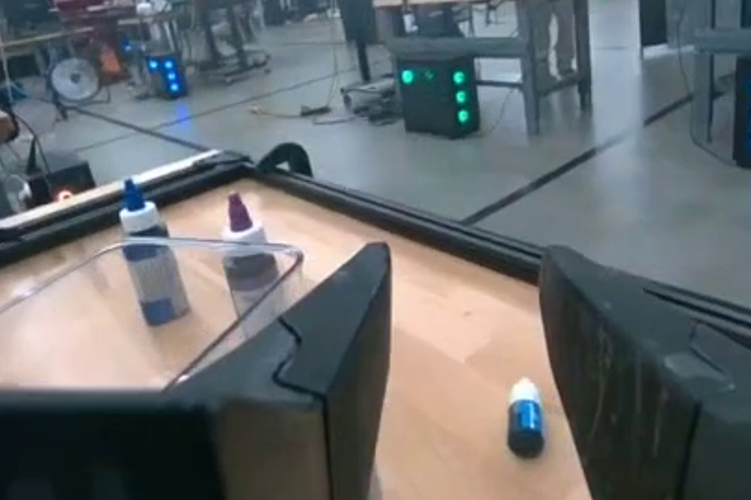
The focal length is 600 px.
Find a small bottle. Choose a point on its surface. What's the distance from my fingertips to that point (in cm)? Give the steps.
Where the fingertips would meet: at (461, 280), depth ~ 10.9 cm
Small bottle: at (527, 426), depth ~ 30.3 cm
Ahead = object depth - fingertip depth = 30.3 - 10.9 = 19.4 cm
Right of the fingertips ~ 5.2 cm
Down from the fingertips ~ 10.8 cm
Straight-line distance = sqrt(ahead**2 + right**2 + down**2) = sqrt(19.4**2 + 5.2**2 + 10.8**2) = 22.8 cm
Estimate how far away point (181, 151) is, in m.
4.003
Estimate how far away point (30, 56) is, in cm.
478.5
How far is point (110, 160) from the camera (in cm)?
411.0
